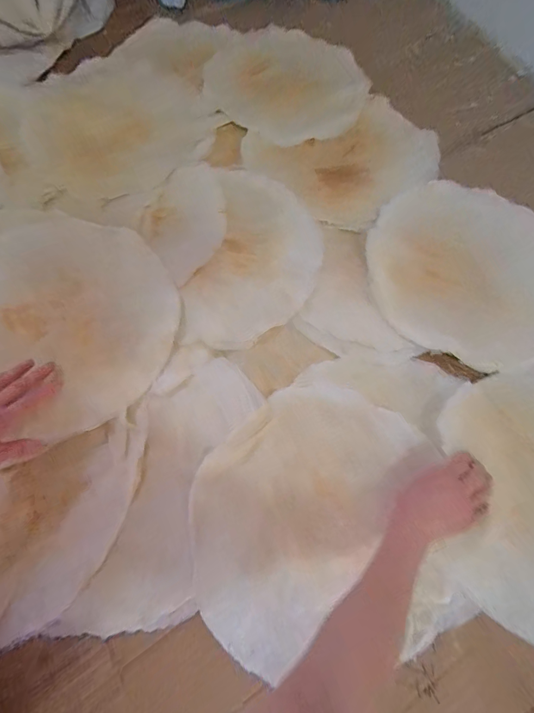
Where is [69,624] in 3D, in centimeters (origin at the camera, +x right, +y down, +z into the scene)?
(-22.8, 30.8, 36.9)

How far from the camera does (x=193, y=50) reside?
0.637 metres

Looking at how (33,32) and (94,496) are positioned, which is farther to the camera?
(33,32)

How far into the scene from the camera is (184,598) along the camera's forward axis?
1.277 ft

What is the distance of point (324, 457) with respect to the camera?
1.494 feet

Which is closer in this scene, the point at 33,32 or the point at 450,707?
the point at 450,707

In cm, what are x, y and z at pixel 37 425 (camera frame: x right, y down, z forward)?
(-29.4, 8.9, 41.1)

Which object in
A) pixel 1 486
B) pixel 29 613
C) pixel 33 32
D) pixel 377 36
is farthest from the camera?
pixel 377 36

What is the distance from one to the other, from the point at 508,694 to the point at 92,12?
1.262 metres

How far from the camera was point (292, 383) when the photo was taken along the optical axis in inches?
18.58

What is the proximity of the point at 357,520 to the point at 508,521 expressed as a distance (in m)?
0.204

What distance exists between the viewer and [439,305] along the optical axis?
0.506 metres

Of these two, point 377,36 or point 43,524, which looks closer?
point 43,524

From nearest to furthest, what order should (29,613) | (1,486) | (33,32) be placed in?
(29,613) → (1,486) → (33,32)

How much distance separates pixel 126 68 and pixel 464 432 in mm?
904

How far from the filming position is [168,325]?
19.03 inches

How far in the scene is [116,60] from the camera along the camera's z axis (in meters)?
0.637

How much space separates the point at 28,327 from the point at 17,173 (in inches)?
13.19

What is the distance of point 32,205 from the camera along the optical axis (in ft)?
1.812

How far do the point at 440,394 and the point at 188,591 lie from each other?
42.2cm

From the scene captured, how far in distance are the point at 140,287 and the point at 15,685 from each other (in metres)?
0.490

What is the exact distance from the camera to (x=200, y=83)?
2.067 ft

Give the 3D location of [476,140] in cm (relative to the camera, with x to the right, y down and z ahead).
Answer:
(39.2, -40.6, 60.1)
